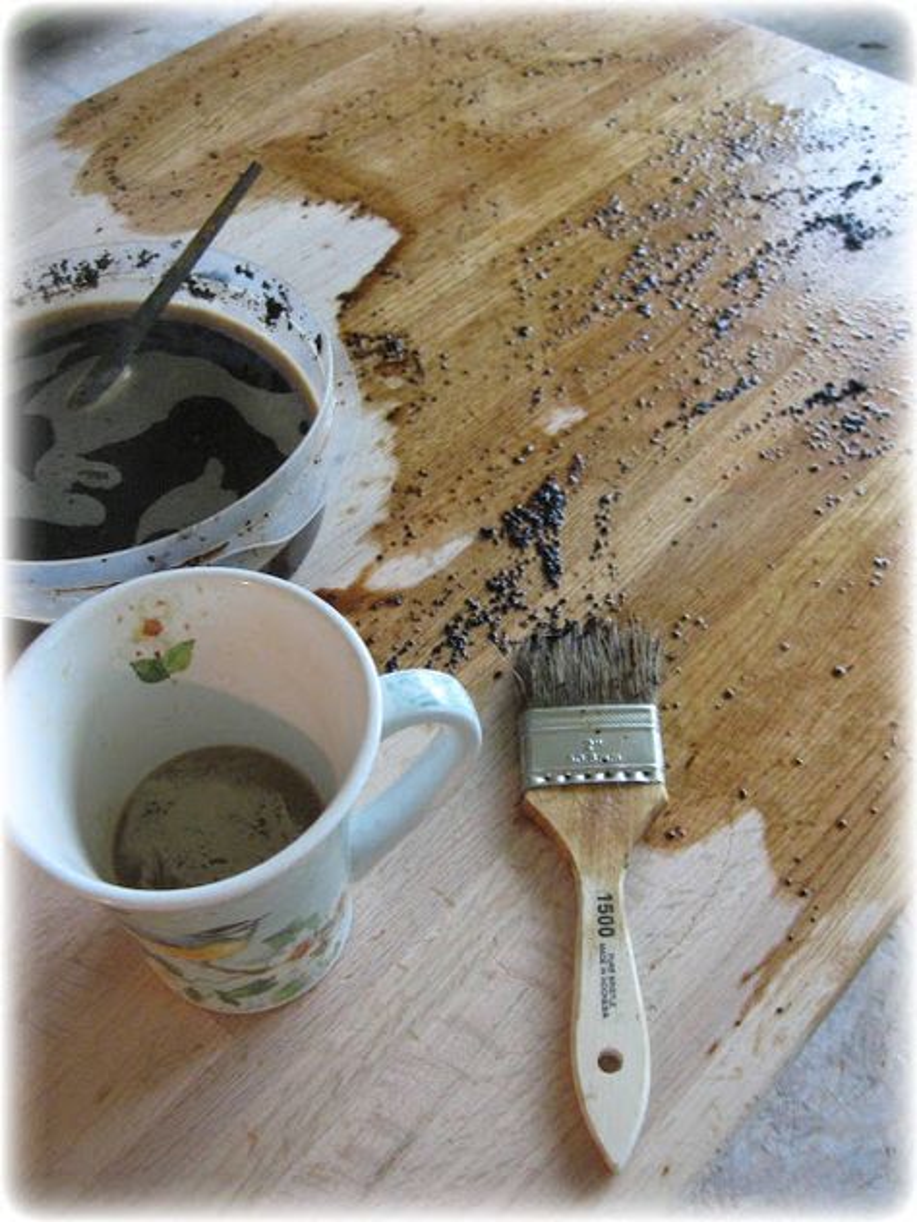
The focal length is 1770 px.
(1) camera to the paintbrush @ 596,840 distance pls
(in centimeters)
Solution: Around 59 cm
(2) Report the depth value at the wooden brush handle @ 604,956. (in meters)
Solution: Around 0.57 m
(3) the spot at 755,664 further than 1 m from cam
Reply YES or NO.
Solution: NO
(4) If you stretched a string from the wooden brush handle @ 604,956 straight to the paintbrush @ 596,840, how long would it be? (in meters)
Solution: Around 0.04 m
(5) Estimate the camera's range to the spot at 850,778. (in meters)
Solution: Around 0.62 m
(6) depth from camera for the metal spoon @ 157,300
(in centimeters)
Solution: Around 65 cm
